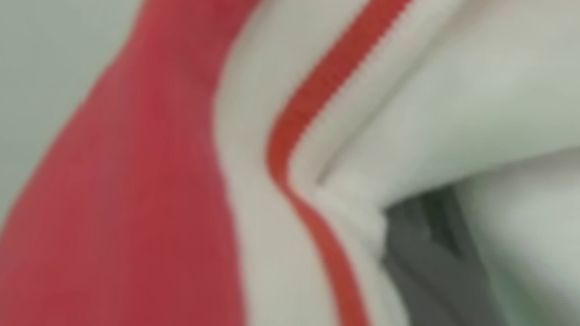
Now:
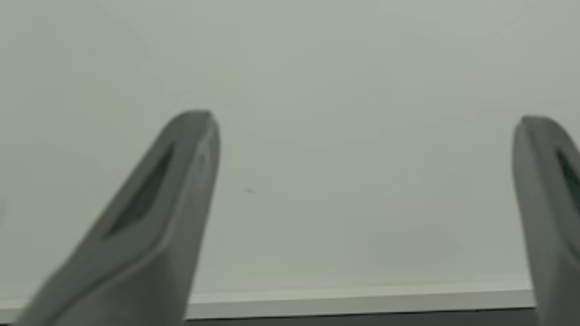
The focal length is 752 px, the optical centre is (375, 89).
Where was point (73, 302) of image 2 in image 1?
on the gripper
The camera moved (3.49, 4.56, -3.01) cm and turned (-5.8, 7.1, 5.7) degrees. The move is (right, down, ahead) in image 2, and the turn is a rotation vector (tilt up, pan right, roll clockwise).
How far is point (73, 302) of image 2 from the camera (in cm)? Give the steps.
Same point in image 1: it moves with the camera, so can't triangulate
Depth by eye ≈ 7.5 cm
